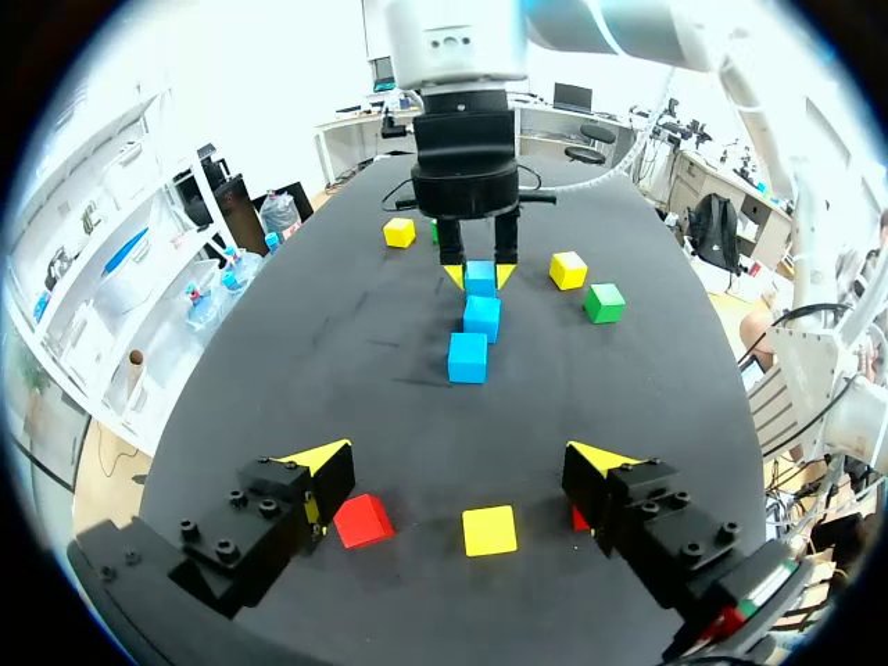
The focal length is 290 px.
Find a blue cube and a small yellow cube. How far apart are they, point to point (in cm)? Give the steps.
Blue cube: pixel (466, 360), depth ≈ 22.6 cm
Small yellow cube: pixel (398, 229), depth ≈ 35.6 cm
Offset in the image plane ≈ 17.9 cm
Depth offset = 35.6 - 22.6 = 13.0 cm
Distance = sqrt(offset in the image plane^2 + depth offset^2) = sqrt(17.9^2 + 13.0^2) = 22.1 cm
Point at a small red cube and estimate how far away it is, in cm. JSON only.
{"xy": [362, 521], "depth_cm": 15.1}
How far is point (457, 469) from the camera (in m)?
0.200
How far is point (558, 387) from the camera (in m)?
0.238
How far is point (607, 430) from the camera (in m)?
0.210
